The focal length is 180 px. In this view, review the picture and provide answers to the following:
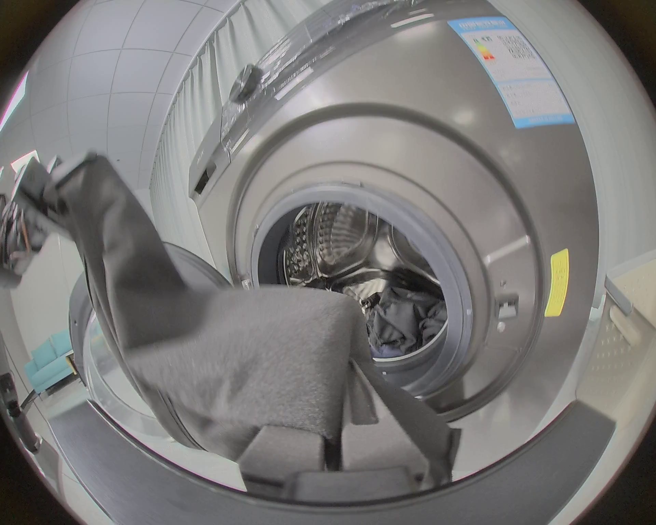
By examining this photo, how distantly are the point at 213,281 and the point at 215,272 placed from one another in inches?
0.84

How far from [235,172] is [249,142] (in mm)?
56

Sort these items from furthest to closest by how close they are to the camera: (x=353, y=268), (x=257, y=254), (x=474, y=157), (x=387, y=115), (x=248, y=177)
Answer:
(x=353, y=268) > (x=257, y=254) > (x=248, y=177) > (x=387, y=115) > (x=474, y=157)

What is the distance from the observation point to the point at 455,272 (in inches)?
5.07

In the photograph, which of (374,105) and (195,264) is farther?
(195,264)

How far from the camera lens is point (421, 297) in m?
0.335

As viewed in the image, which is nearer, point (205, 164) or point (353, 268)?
point (205, 164)

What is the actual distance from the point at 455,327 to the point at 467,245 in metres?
0.078

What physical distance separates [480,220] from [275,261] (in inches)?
11.46

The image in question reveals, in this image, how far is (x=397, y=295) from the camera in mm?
364

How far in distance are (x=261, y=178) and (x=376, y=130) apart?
6.27 inches

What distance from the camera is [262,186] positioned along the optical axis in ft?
0.728

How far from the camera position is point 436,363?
16.3 cm

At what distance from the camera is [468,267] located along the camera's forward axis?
123 millimetres

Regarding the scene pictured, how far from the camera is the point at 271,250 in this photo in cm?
28.0

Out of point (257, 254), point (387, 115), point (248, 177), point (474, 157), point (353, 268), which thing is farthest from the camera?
point (353, 268)

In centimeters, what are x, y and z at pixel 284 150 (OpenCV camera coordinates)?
(-5.0, -13.0, 18.1)

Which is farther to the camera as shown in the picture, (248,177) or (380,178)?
(248,177)

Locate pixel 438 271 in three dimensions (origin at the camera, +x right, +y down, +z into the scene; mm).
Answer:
(94, 8, 136)

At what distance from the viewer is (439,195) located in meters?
0.121

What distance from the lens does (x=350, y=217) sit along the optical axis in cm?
48.6

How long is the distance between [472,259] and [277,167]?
0.227 meters

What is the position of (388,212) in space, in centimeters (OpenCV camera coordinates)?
(5.2, -4.3, 14.4)
